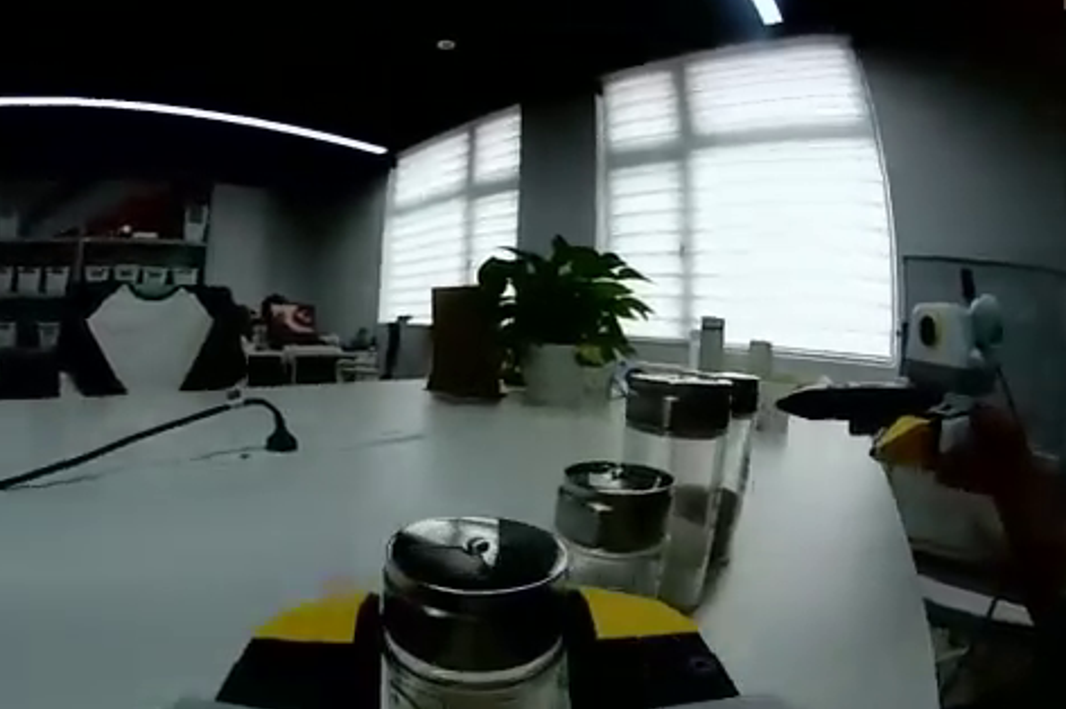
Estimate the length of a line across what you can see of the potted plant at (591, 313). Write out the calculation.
Actual size ≈ 31.6 cm
Opposite edges: (501, 338), (640, 300)
Apparent size = √((640 - 501)² + (338 - 300)²) = 144 px
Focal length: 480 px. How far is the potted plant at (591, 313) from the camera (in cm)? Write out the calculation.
Distance from the camera = focal length × actual size / apparent size = 480 × 31.6 / 144 = 105.3 cm
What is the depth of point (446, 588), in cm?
9.5
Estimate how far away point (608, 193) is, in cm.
265.9
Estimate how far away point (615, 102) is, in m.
2.553
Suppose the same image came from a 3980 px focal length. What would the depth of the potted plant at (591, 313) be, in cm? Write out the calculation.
Distance from the camera = focal length × actual size / apparent size = 3980 × 31.6 / 144 = 873.4 cm
